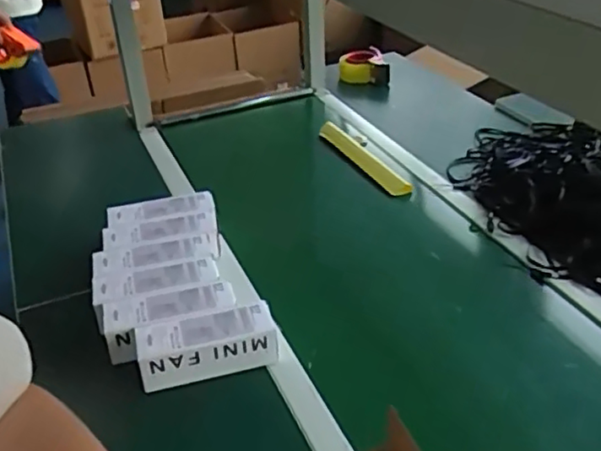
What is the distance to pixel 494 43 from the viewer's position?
38.4 centimetres

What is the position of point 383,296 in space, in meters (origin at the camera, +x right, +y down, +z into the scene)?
(0.182, 0.154, 1.383)

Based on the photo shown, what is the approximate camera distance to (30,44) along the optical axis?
71.19 inches

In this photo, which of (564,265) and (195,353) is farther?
(564,265)

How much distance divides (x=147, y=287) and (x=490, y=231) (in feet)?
1.859

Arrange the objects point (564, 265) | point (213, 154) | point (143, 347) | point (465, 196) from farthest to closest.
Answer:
point (213, 154), point (465, 196), point (564, 265), point (143, 347)

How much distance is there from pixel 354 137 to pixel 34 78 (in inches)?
46.62

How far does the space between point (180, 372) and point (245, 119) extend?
99.8 cm

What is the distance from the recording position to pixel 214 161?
1.773 m

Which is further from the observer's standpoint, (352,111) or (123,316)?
(352,111)

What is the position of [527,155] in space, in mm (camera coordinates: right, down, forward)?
(409, -126, 1141)

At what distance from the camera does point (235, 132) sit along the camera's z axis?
169.4 cm

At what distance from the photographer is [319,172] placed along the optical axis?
1.484m

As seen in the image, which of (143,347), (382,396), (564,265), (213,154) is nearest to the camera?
(143,347)

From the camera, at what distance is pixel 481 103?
1.543m

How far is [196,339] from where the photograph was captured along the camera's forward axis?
2.630ft

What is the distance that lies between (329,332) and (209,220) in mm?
643

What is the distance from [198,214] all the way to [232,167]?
0.708 m

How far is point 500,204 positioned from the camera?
1106 millimetres

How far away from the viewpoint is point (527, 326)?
0.946m

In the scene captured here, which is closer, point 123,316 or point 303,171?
point 123,316

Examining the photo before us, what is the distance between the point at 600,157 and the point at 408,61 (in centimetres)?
83.5

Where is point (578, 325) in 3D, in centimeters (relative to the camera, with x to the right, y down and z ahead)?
(38.2, 13.7, 86.8)
